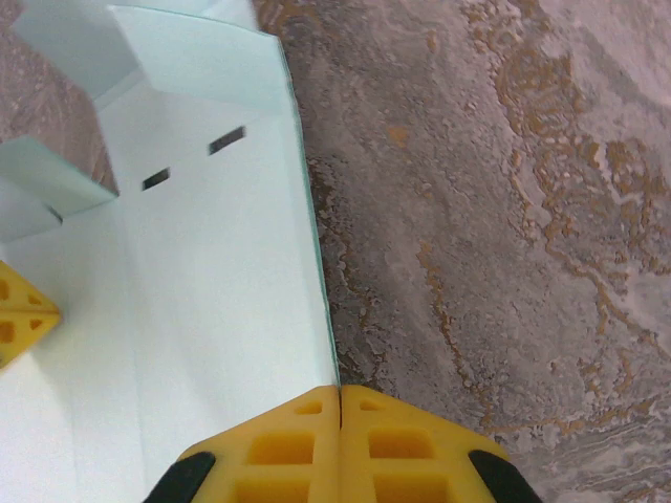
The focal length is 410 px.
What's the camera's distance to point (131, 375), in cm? About 19.0cm
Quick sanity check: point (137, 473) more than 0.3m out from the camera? No
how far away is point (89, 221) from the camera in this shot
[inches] About 8.0in
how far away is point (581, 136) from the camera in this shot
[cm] About 14.6cm
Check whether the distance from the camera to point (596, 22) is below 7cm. No
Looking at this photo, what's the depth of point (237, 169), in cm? About 17.5cm
